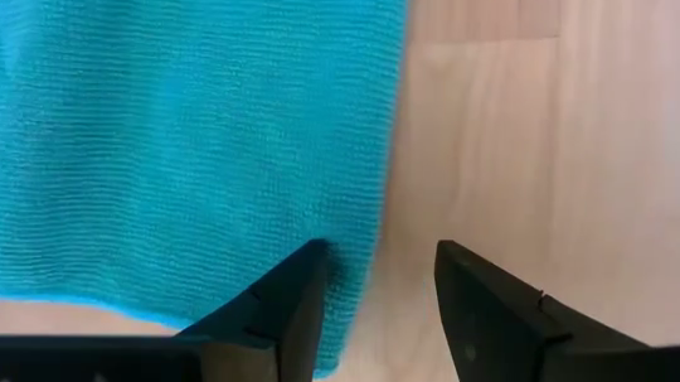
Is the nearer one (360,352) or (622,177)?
(622,177)

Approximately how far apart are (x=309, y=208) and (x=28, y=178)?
0.087m

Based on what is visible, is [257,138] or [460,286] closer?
[460,286]

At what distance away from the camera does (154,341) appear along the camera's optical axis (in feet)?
0.123

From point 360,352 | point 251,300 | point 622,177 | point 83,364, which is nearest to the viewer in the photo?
point 83,364

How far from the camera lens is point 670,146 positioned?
99 millimetres

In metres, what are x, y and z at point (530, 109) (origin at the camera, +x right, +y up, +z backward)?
(0.049, 0.021, -0.105)

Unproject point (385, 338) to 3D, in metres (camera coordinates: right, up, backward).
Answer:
(0.014, -0.044, -0.121)

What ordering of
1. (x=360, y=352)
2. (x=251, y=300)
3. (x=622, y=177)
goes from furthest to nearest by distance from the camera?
(x=360, y=352) → (x=622, y=177) → (x=251, y=300)

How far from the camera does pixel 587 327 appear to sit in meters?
0.061

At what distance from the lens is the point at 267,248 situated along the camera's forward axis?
11.6 cm

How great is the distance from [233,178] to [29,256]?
0.069m

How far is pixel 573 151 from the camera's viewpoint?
4.09 inches

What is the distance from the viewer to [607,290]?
0.106 m

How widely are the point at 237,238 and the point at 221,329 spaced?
5.8 centimetres

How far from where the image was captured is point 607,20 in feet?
0.323

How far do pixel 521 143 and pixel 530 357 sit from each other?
63 mm

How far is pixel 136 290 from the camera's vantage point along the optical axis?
123mm

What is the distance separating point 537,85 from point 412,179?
0.040 metres

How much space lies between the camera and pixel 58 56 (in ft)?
0.395

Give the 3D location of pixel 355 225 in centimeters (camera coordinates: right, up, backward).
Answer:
(0.4, -0.9, -11.2)

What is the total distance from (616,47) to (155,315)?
0.479 ft
